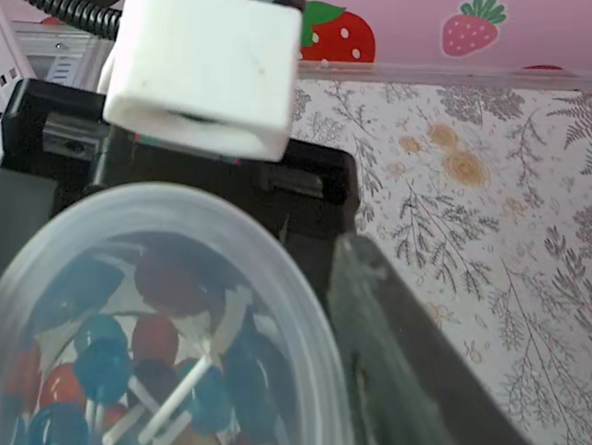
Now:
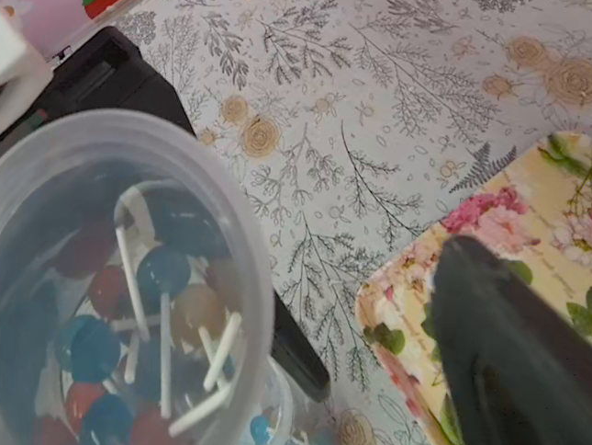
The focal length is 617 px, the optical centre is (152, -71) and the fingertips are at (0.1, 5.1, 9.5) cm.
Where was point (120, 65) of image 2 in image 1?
[333, 202]
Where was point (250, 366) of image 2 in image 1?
out of view
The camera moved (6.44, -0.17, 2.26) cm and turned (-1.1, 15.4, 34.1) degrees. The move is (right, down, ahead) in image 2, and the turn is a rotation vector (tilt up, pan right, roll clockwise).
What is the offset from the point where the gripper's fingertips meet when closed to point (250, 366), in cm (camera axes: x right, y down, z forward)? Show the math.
In image 1: out of view, so can't triangulate
Estimated depth ~ 10.6 cm
Right of the camera ~ 1.7 cm
Down from the camera ~ 7.0 cm
From the fingertips = (right, down, depth) - fingertips = (1.7, 7.0, 10.6) - (0.1, 5.1, 9.5) = (1.6, 1.9, 1.1) cm
Would the fingertips close on that exact spot? no
